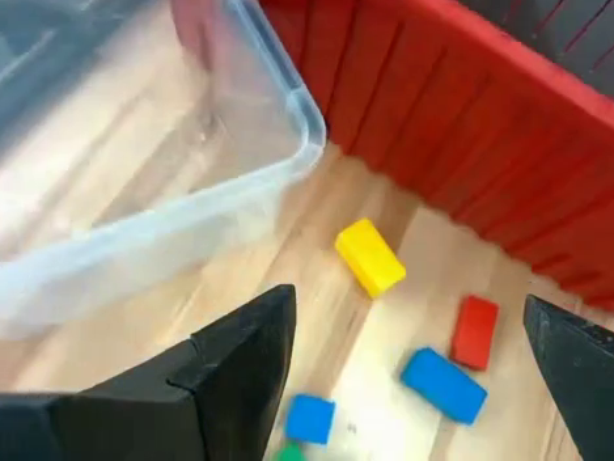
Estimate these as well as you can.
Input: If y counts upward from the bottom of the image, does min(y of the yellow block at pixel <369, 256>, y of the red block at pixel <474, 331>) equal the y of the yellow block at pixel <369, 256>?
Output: No.
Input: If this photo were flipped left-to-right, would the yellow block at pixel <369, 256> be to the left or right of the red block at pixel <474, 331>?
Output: Right.
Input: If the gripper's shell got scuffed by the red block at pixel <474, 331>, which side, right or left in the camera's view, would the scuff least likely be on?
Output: Left.
